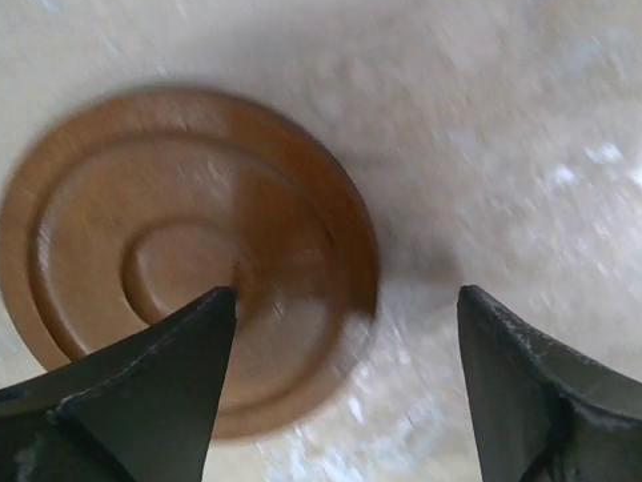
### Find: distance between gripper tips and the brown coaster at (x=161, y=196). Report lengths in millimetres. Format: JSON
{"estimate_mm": 58}

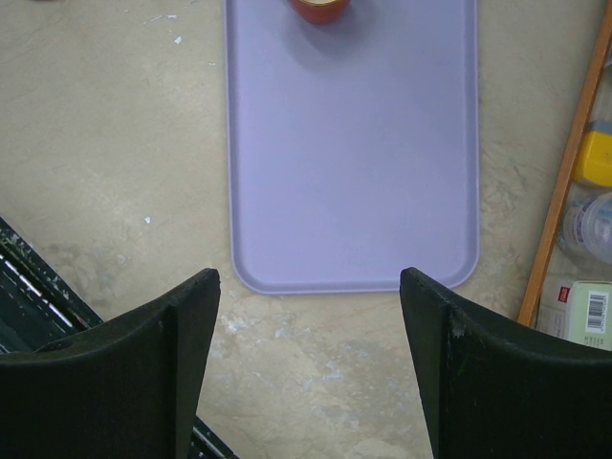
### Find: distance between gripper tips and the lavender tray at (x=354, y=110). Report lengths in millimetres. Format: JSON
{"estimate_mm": 231}

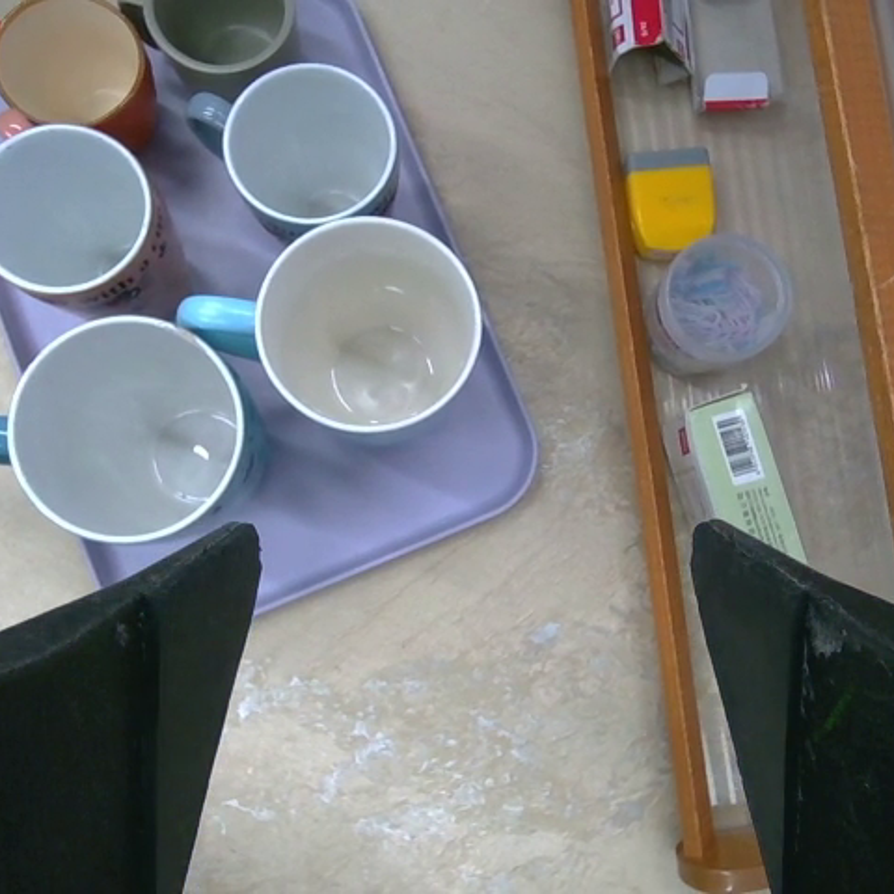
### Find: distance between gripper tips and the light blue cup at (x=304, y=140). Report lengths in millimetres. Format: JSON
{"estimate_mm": 244}

